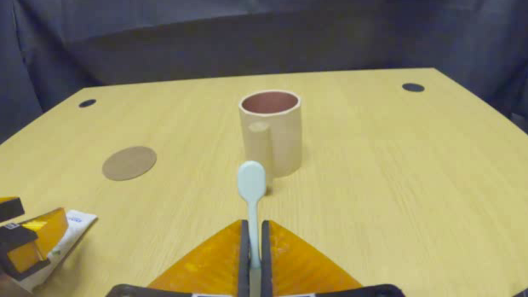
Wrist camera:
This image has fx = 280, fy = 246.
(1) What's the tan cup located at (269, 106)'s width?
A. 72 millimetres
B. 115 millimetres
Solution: A
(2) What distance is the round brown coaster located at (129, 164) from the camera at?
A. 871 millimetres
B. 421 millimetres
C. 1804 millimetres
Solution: B
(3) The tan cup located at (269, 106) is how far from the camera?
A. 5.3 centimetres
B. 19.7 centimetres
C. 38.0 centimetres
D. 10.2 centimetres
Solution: C
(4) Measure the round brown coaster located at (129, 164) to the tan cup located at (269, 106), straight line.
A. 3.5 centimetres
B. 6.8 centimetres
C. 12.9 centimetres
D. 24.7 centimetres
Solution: D
